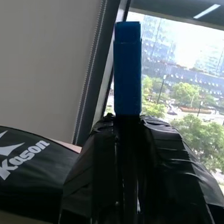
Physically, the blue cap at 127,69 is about three centimetres in length.
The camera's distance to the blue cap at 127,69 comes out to nine centimetres.
